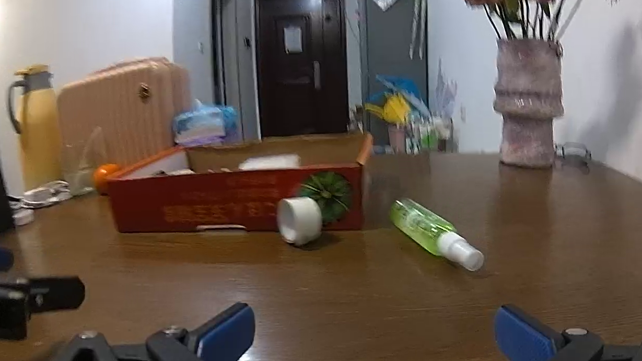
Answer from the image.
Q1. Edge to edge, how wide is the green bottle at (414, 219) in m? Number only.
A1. 0.032

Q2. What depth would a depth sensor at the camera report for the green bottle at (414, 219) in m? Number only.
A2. 0.368

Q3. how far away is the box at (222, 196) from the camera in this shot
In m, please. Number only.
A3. 0.399

